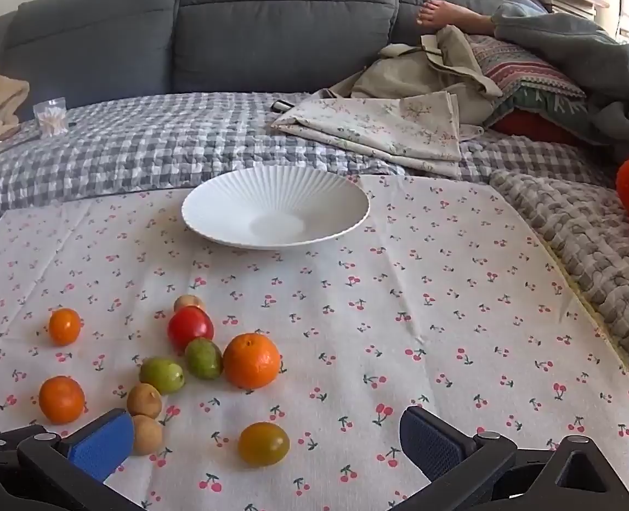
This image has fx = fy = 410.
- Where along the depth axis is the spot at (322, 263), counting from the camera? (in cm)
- I'd estimate 43.2 cm.
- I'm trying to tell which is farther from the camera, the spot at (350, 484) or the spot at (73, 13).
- The spot at (73, 13) is farther.
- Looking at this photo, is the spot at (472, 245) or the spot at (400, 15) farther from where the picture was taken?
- That would be the spot at (400, 15).
